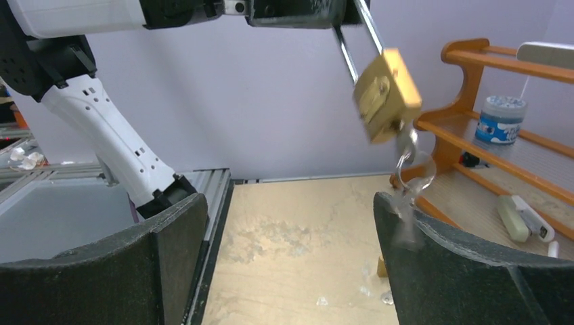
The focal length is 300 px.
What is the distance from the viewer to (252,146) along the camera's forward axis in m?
0.76

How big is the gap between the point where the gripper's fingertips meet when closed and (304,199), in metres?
0.52

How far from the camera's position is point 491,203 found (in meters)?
0.61

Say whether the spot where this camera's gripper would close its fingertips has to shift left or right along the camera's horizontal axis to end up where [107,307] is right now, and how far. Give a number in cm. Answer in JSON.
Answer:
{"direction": "left", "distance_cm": 4.3}

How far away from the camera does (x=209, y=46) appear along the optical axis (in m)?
0.63

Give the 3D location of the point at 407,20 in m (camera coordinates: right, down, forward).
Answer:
(0.242, -0.309, 0.615)

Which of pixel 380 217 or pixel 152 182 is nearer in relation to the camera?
pixel 380 217

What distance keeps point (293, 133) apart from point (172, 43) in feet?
1.10

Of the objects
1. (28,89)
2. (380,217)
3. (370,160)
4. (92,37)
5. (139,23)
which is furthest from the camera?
(370,160)

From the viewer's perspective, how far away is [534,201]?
601 millimetres

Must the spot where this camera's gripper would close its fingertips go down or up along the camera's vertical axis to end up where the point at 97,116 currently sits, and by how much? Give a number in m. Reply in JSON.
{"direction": "up", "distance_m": 0.084}

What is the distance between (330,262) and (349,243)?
58mm

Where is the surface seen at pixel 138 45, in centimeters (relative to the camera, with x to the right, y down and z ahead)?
(-33.1, -26.1, 62.5)

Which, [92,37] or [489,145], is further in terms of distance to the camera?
[92,37]

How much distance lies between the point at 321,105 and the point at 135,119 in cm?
45.4

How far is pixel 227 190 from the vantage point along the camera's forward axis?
72.4cm

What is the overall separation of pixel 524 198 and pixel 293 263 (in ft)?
1.67

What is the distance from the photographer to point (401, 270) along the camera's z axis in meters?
0.11

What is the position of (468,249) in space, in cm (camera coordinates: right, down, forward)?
(4.6, 2.1, 7.6)

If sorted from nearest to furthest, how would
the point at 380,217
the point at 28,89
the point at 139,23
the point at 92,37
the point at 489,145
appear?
the point at 380,217
the point at 139,23
the point at 28,89
the point at 489,145
the point at 92,37

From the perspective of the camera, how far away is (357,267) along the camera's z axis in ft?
1.63

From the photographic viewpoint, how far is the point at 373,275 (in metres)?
0.48

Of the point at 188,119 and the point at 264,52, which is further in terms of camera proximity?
the point at 188,119

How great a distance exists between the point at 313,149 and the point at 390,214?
2.115 ft

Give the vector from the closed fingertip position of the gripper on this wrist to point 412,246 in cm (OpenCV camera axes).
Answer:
(4.3, 1.2, -4.9)

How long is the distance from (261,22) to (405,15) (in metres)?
0.55

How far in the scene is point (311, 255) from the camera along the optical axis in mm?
526
